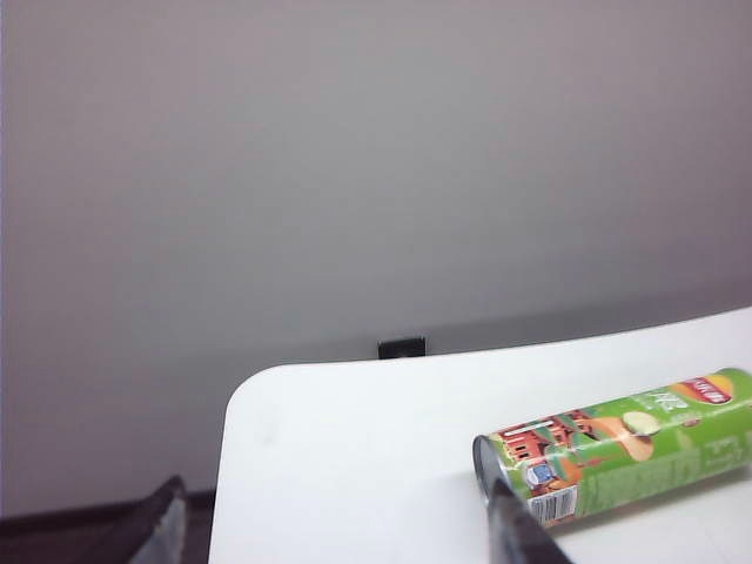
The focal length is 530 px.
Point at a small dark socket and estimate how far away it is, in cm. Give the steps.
Pixel: (402, 348)
Edge pixels: (377, 349), (425, 346)
Apparent span = sqrt((425 - 377)^2 + (349 - 346)^2) = 48 px
Physical span ≈ 8.7 cm
Depth = focal length * physical span / apparent span = 530 * 8.7 / 48 = 96.1 cm
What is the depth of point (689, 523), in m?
0.369
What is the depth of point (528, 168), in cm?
78.5
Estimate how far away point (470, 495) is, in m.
0.400
